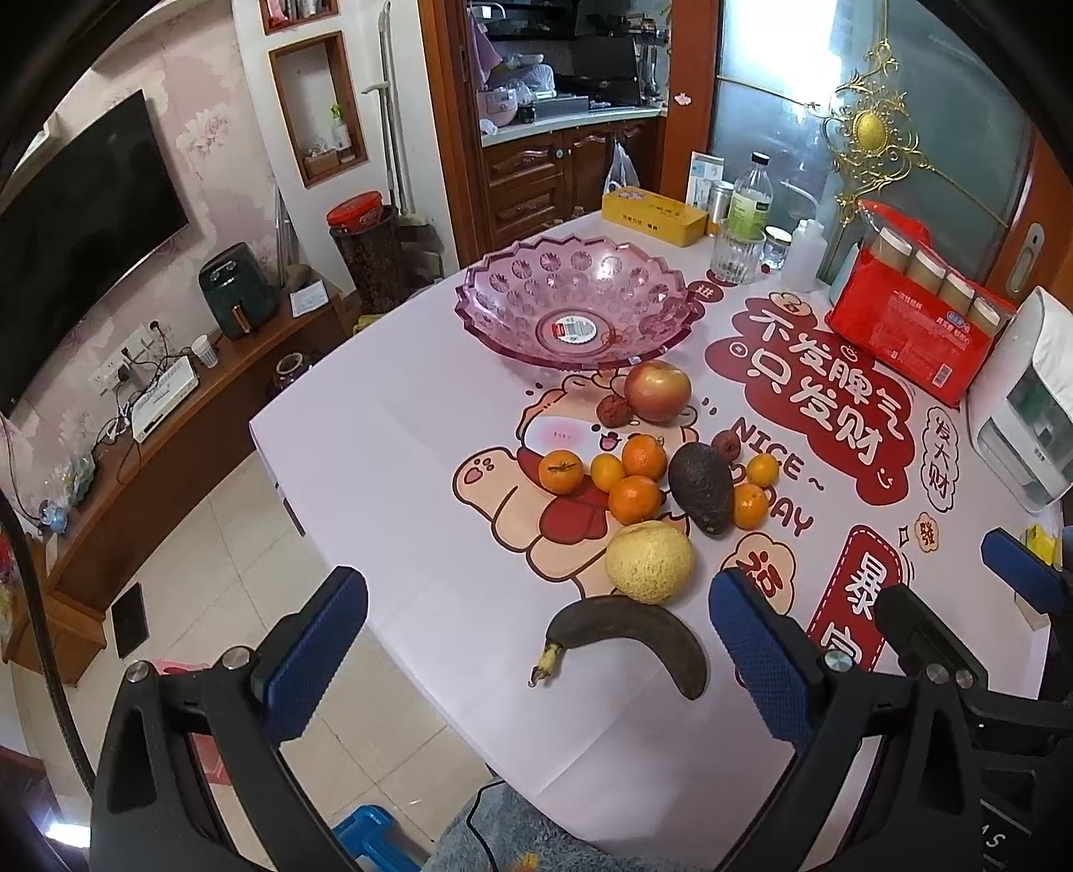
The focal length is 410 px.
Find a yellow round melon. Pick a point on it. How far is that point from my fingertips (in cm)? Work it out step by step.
Where the fingertips would meet: at (533, 562), depth ≈ 13.1 cm
Yellow round melon: at (650, 558), depth ≈ 26.9 cm
Ahead = object depth - fingertip depth = 26.9 - 13.1 = 13.8 cm
Right of the fingertips ≈ 8.0 cm
Down from the fingertips ≈ 3.6 cm
Distance = √(ahead² + right² + down²) = √(13.8² + 8.0² + 3.6²) = 16.4 cm
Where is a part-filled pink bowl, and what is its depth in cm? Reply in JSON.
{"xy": [560, 304], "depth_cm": 52.3}
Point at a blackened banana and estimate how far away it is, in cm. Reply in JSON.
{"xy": [594, 619], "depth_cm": 28.8}
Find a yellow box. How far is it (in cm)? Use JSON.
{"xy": [650, 213], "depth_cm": 62.4}
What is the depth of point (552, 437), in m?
0.41
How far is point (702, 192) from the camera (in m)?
0.64
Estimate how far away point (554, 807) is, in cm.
22.5
